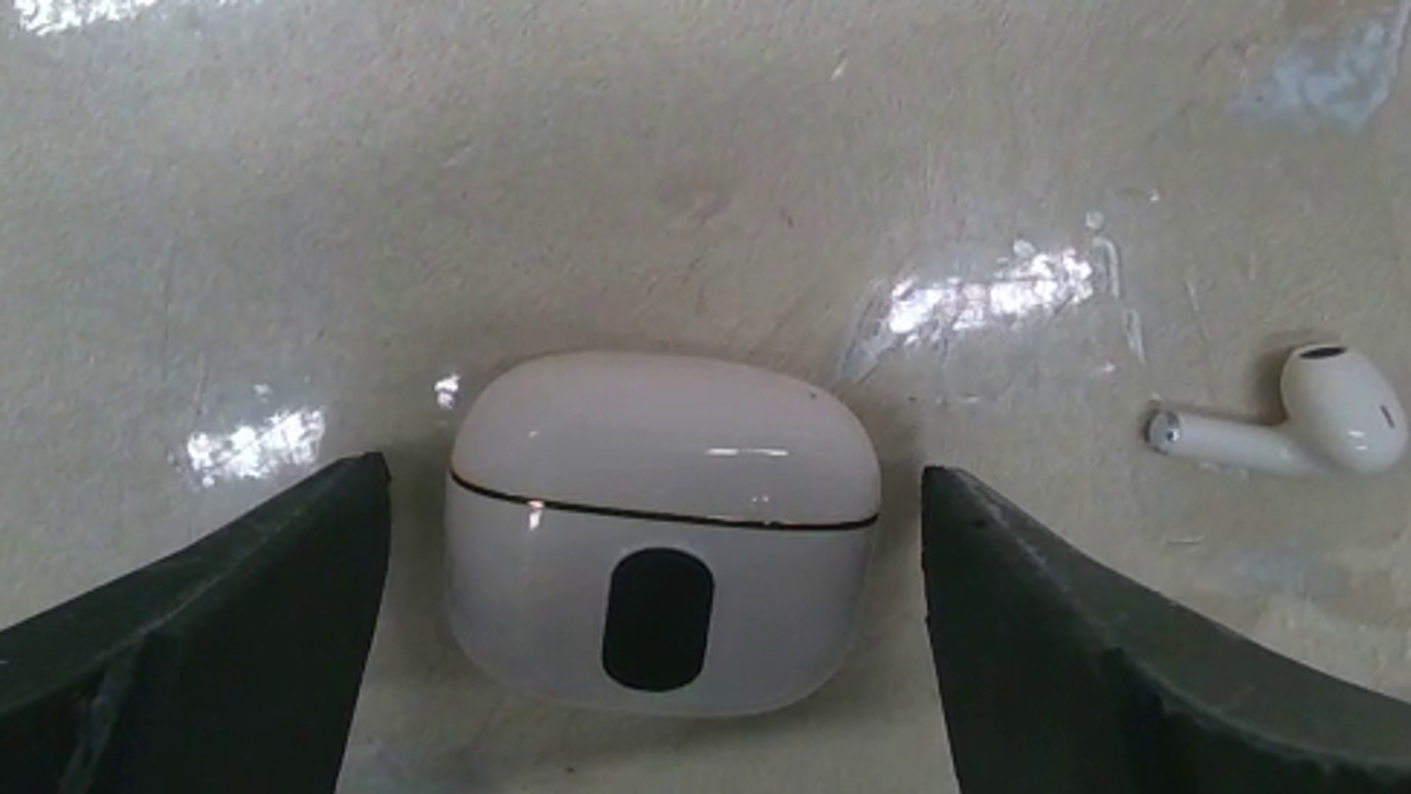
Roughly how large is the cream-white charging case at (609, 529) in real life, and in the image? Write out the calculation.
Physical span ~ 5.1 cm
Edge pixels: (448, 516), (870, 551)
Apparent span = sqrt((870 - 448)**2 + (551 - 516)**2) = 423 px
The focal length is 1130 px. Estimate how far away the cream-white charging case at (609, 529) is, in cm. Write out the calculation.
Distance from the camera = focal length * physical span / apparent span = 1130 * 5.1 / 423 = 13.6 cm
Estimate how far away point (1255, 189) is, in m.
0.151
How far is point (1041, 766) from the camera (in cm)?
9.5
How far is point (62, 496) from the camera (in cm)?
14.9
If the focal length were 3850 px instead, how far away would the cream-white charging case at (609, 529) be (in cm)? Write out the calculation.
Distance from the camera = focal length * physical span / apparent span = 3850 * 5.1 / 423 = 46.4 cm
